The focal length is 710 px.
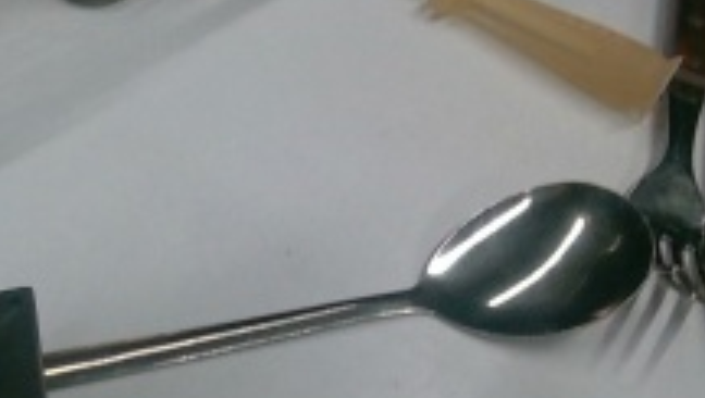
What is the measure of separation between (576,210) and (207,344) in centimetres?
8.5

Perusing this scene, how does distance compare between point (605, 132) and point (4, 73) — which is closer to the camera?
point (4, 73)

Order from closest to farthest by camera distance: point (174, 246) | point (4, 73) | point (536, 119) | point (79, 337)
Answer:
1. point (79, 337)
2. point (174, 246)
3. point (4, 73)
4. point (536, 119)

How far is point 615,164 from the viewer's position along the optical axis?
0.209 meters

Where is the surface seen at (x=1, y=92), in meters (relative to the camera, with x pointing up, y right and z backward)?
(0.028, -0.092, -0.184)

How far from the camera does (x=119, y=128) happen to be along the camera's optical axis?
182mm

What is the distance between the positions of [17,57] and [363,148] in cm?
9.8

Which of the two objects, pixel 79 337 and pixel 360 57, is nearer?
pixel 79 337

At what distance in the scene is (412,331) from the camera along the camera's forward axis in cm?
15.6

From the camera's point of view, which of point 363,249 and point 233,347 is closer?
point 233,347

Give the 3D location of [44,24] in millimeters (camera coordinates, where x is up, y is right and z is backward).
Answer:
(50, -89, -206)

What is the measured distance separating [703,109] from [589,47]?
43 millimetres

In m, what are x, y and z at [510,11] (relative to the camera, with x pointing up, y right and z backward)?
(0.060, 0.050, -0.236)

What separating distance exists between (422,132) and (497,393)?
3.24 inches

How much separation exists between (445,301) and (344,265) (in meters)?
0.025

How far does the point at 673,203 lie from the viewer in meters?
0.194

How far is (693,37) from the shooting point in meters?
0.246

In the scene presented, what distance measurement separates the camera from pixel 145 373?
0.136 meters

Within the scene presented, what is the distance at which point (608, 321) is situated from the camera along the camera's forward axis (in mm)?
167

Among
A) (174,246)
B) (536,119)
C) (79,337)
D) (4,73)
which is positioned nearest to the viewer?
(79,337)

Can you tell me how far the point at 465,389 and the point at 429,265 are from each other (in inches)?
1.20

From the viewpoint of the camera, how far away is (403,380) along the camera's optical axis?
0.480 ft

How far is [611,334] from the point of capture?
6.50 inches
